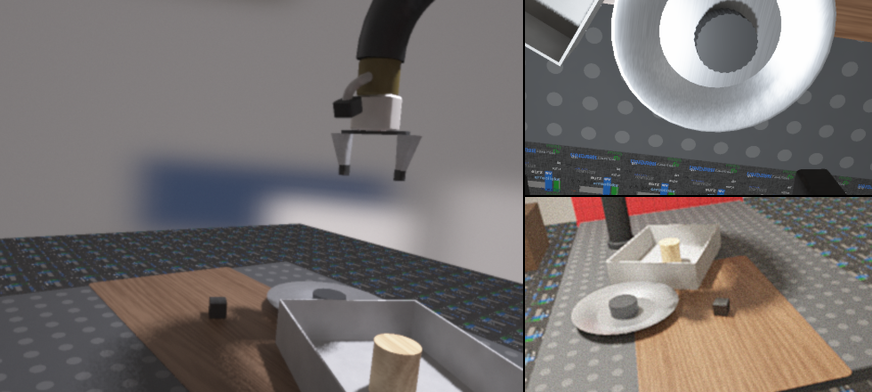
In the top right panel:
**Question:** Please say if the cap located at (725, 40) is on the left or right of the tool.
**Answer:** right

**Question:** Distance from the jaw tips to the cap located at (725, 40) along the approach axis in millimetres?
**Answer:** 209

